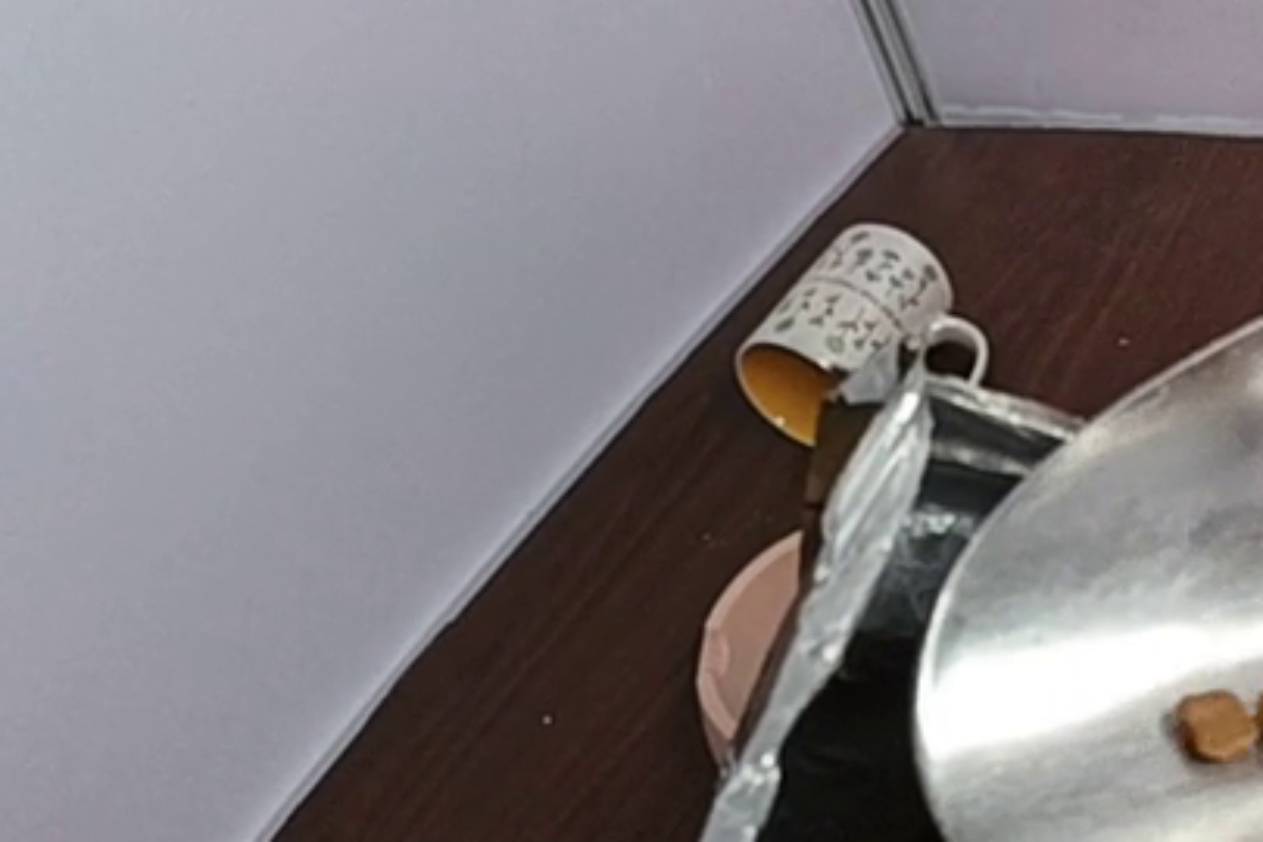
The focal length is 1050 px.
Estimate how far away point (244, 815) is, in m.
0.612
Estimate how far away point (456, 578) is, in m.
0.698
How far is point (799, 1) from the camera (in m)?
0.819
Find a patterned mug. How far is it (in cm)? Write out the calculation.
Position in the image: (868, 294)
Edge pixels: (754, 402), (948, 284)
Apparent size = √((948 − 754)² + (402 − 284)²) = 227 px
Real size ≈ 13.9 cm
Distance from the camera = focal length × real size / apparent size = 1050 × 13.9 / 227 = 64.3 cm
